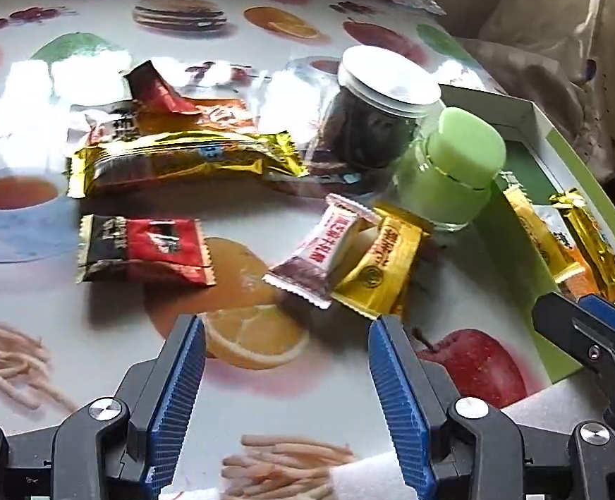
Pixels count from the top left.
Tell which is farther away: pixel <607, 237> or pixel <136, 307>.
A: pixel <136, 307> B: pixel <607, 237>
B: pixel <607, 237>

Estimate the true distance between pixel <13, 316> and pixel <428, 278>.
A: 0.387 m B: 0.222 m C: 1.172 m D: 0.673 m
B: 0.222 m

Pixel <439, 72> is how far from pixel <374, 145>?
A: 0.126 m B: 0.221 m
B: 0.221 m

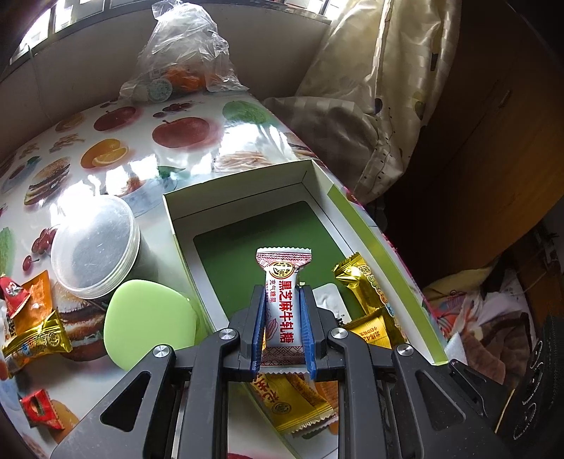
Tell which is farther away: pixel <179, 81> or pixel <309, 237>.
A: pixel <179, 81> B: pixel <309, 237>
A: pixel <179, 81>

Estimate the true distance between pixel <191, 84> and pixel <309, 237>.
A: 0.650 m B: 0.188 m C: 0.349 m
C: 0.349 m

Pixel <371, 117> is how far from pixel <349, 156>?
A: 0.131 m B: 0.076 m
A: 0.131 m

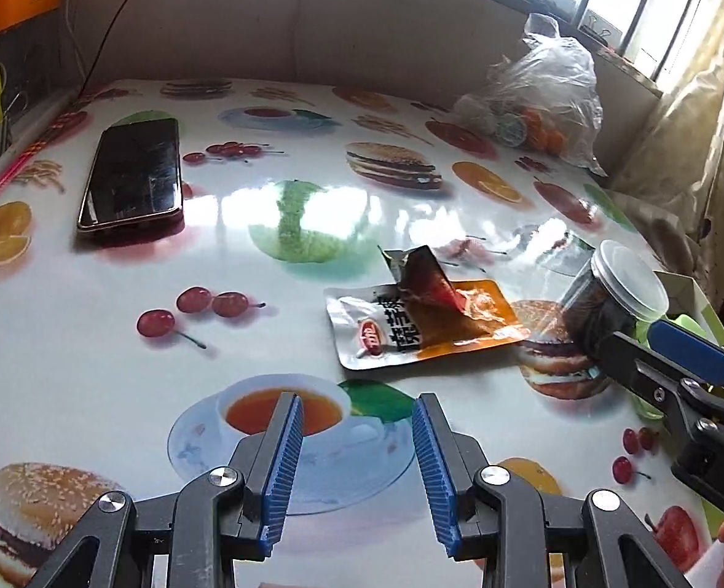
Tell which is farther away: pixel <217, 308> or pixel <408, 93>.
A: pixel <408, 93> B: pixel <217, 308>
A: pixel <408, 93>

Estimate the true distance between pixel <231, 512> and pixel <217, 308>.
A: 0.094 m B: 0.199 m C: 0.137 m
C: 0.137 m

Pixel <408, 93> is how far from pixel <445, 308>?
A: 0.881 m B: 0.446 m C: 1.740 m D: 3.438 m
B: 0.446 m

